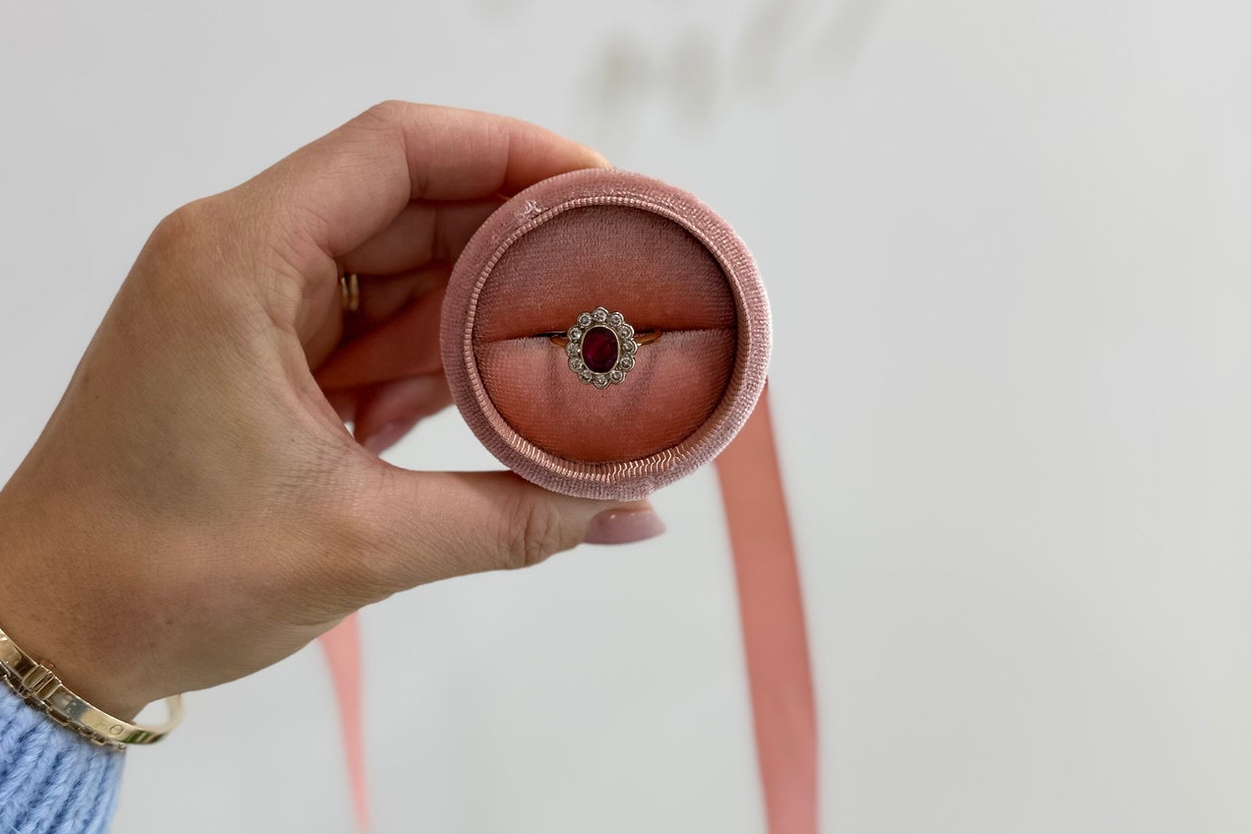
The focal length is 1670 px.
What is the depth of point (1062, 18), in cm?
41.9
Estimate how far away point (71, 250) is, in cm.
44.5
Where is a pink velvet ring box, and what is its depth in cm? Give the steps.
Position in the image: (616, 330)
Opposite edges: (453, 273), (760, 391)
Span in pixels = √((760 − 453)² + (391 − 273)²) = 329 px
Physical span ≈ 5.5 cm
Distance from the camera = focal length × physical span / span in pixels = 1670 × 5.5 / 329 = 27.9 cm
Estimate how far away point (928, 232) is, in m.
0.43
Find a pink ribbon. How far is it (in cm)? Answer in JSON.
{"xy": [778, 799], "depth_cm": 35.3}
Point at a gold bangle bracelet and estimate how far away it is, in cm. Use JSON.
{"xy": [27, 666], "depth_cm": 28.9}
